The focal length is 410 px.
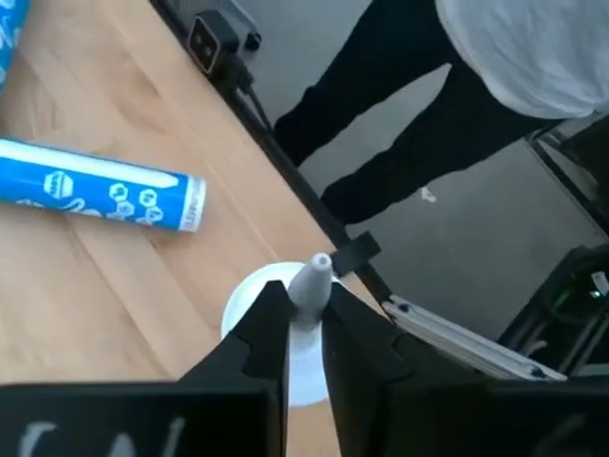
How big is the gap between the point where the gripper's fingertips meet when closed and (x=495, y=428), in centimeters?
7.4

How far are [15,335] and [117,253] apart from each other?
94 millimetres

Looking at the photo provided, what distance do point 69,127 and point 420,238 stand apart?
4.604 feet

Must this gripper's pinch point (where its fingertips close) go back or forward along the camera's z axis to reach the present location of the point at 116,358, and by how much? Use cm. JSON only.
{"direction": "forward", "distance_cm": 19.0}

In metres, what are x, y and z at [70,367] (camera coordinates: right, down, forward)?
(-0.172, 0.102, 0.285)

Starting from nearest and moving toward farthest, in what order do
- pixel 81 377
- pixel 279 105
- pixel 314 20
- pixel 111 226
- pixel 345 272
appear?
1. pixel 81 377
2. pixel 111 226
3. pixel 345 272
4. pixel 279 105
5. pixel 314 20

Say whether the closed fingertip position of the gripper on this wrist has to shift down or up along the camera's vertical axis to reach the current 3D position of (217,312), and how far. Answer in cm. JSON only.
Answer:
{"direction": "down", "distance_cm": 5.2}

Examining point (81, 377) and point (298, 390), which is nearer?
point (298, 390)

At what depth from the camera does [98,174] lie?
0.992 ft

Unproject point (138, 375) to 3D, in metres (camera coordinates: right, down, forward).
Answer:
(-0.127, 0.112, 0.302)

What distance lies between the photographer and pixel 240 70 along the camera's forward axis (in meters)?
0.42

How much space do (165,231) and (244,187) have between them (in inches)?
3.59

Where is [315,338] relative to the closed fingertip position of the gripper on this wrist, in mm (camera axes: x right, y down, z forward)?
(2, 9, -1)

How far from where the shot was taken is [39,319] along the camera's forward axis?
0.945ft

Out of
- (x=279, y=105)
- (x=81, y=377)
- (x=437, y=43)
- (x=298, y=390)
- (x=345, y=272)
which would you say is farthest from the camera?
(x=279, y=105)

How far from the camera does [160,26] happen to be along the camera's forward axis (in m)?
0.44

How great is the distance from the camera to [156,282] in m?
0.33

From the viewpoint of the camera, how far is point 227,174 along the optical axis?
401mm

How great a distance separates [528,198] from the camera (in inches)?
76.18

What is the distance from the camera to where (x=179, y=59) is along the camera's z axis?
43.1 centimetres

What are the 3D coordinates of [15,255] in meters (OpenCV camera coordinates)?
(-0.224, 0.021, 0.297)

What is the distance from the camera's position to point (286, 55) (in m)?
1.60

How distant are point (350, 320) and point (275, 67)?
1.60 meters

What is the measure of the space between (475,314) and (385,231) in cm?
44.6

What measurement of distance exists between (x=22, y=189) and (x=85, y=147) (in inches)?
3.21

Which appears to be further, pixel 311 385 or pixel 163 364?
pixel 163 364

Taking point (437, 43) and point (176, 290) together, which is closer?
point (176, 290)
